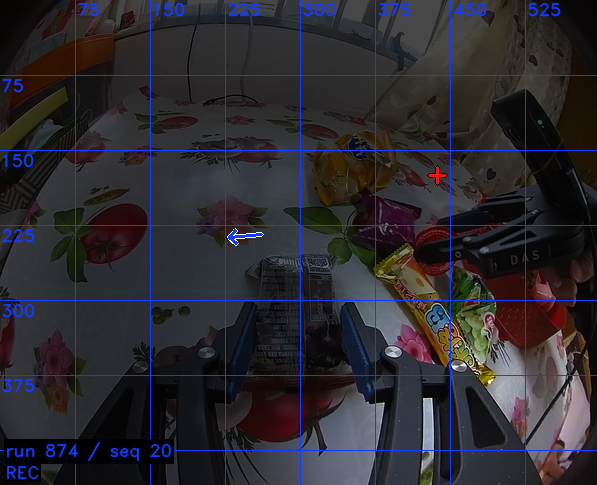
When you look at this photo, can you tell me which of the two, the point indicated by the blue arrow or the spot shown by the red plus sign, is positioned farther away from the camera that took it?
the spot shown by the red plus sign

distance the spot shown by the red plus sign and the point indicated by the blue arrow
~0.419 meters

